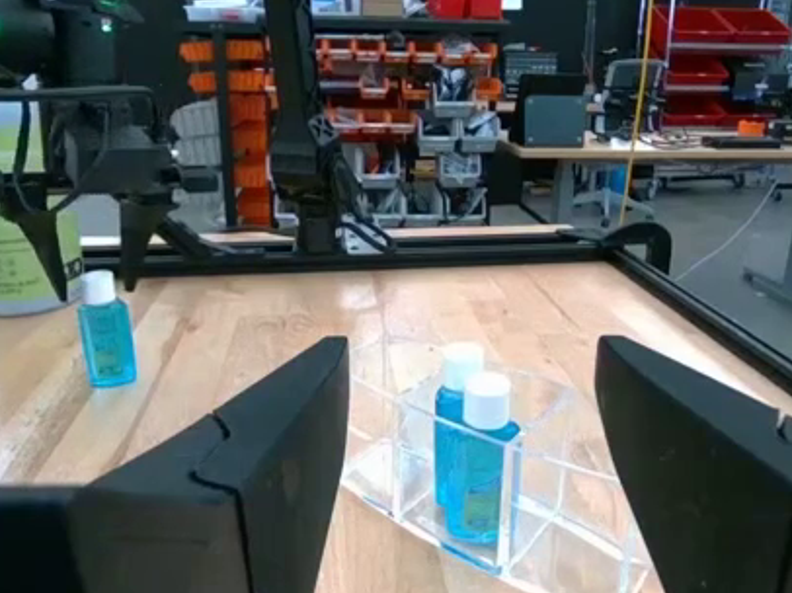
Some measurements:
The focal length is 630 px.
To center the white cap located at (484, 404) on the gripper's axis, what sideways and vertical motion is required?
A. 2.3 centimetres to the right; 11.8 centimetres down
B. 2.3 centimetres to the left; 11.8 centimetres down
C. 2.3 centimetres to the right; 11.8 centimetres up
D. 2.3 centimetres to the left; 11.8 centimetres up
A.

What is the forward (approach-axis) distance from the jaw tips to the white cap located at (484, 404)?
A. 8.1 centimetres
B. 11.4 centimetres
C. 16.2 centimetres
C.

